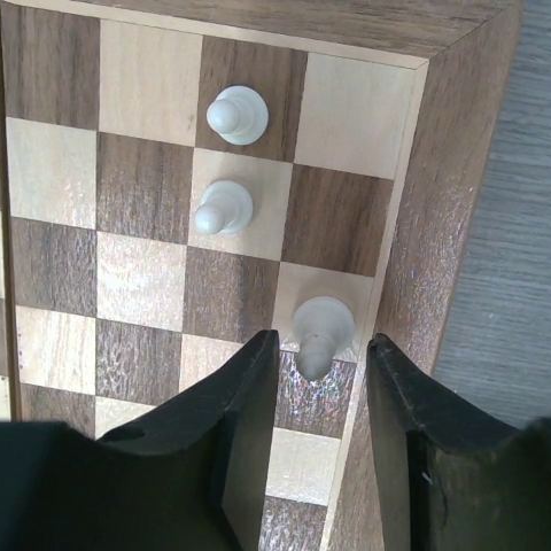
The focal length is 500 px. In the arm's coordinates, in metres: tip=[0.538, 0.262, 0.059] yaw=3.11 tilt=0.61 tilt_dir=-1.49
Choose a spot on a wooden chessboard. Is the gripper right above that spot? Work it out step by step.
Wooden chessboard: at (49, 301)
Spot straight below the gripper: (319, 341)
Offset right in the image ≈ -0.092 m
Offset up in the image ≈ 0.006 m
Image right, in the arm's axes = (cos(yaw), sin(yaw)) = (cos(3.11), sin(3.11)) = (-1.000, 0.032)
Image up, in the arm's axes = (-sin(yaw), cos(yaw)) = (-0.032, -1.000)
Move = offset right × image right + offset up × image up = -0.092 × (-1.000, 0.032) + 0.006 × (-0.032, -1.000) = (0.092, -0.009) m
Goal = tip + move = (0.538, 0.262) + (0.092, -0.009) = (0.630, 0.253) m
Length of the move = √(0.092² + (-0.009)²) = 0.092 m
Lined up (within 0.02 m)? 0.092 ≥ 0.02, so no
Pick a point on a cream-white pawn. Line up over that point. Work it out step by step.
Cream-white pawn: at (323, 324)
Spot straight below the gripper: (319, 341)
Offset right in the image ≈ 0.001 m
Offset up in the image ≈ 0.004 m
Image right, in the arm's axes = (cos(yaw), sin(yaw)) = (cos(3.11), sin(3.11)) = (-1.000, 0.032)
Image up, in the arm's axes = (-sin(yaw), cos(yaw)) = (-0.032, -1.000)
Move = offset right × image right + offset up × image up = 0.001 × (-1.000, 0.032) + 0.004 × (-0.032, -1.000) = (-0.001, -0.004) m
Goal = tip + move = (0.538, 0.262) + (-0.001, -0.004) = (0.537, 0.258) m
Length of the move = √((-0.001)² + (-0.004)²) = 0.004 m
Lined up before moving (within 0.02 m)? 0.004 < 0.02, so yes
